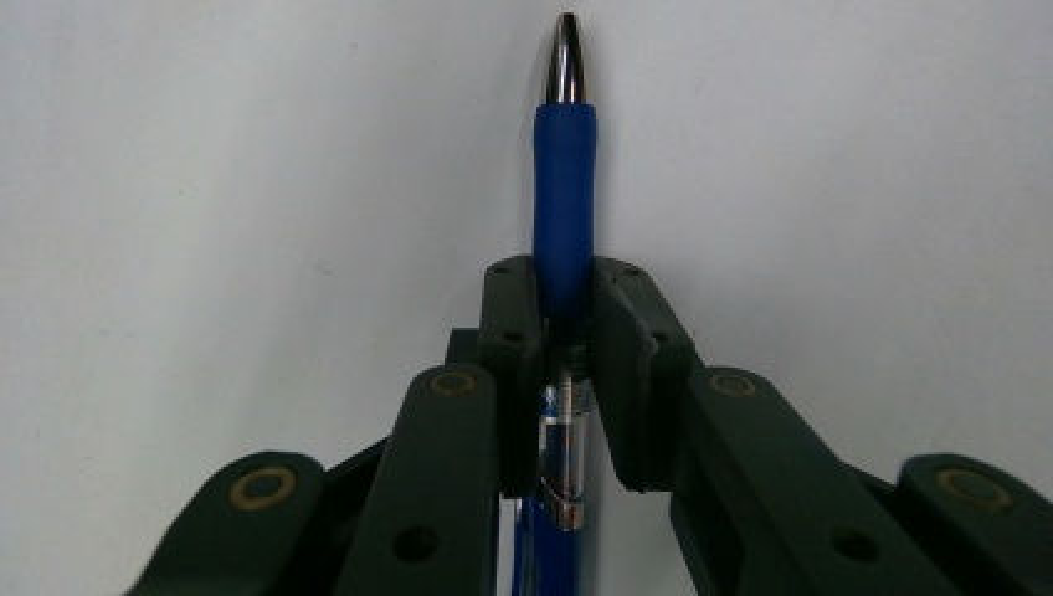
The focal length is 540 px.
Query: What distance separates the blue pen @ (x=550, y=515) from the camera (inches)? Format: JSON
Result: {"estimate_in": 3.8}
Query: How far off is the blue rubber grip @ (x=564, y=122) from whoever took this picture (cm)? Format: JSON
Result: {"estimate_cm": 8.7}
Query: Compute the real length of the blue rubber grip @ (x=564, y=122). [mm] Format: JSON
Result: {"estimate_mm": 35}
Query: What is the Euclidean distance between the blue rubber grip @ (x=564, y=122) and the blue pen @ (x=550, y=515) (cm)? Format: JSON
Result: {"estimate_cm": 6.8}
